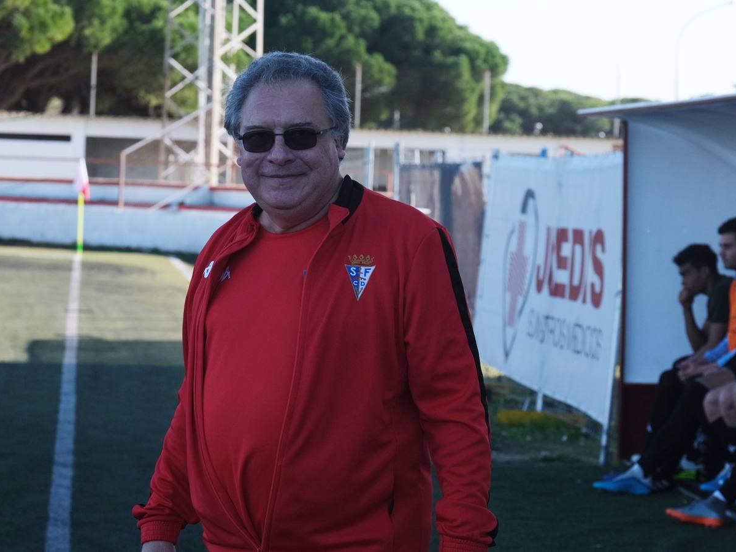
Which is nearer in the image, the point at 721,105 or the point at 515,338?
the point at 721,105

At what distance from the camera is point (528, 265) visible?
981 centimetres

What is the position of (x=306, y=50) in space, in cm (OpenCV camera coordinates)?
(-356, -1301, 6833)

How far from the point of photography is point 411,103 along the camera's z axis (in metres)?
77.2

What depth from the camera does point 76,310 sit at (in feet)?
50.1

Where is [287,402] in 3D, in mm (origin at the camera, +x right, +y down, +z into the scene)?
(-169, 267, 2498)

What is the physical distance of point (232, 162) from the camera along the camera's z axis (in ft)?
106

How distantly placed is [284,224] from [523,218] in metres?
7.50

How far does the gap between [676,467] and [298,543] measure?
505 cm

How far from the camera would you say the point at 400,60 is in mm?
79223

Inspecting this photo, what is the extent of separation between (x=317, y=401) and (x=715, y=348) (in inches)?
205

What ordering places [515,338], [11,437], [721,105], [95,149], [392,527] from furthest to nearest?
[95,149], [515,338], [11,437], [721,105], [392,527]

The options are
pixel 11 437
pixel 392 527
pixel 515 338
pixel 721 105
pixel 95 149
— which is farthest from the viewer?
pixel 95 149

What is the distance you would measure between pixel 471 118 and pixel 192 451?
76782 millimetres

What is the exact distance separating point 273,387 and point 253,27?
99.2ft

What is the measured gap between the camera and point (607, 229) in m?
8.18

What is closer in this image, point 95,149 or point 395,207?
point 395,207

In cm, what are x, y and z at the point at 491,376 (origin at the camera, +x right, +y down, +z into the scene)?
(124, 101, 1189)

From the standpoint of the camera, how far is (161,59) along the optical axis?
5953 cm

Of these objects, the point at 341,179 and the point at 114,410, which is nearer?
the point at 341,179

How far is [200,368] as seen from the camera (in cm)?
273

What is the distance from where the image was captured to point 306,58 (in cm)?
270

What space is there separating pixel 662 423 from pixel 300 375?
17.3 ft
